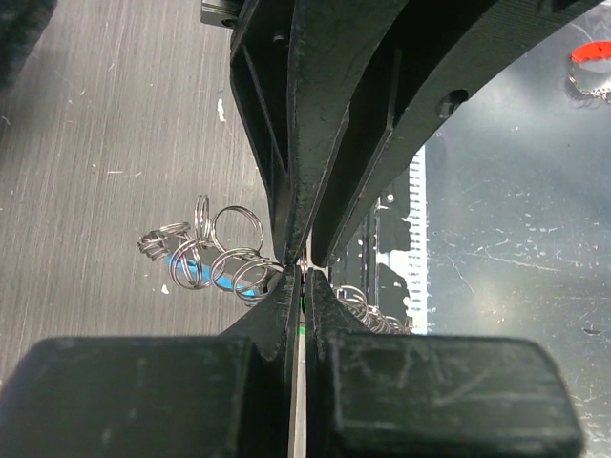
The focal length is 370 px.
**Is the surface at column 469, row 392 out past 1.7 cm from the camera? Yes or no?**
Yes.

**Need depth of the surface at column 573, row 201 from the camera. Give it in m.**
0.550 m.

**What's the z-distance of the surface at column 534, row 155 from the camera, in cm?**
55.5 cm.

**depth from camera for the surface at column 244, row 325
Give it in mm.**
86 mm.

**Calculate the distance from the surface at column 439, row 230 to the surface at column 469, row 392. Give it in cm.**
50.1 cm.

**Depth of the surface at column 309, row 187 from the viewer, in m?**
0.120 m.

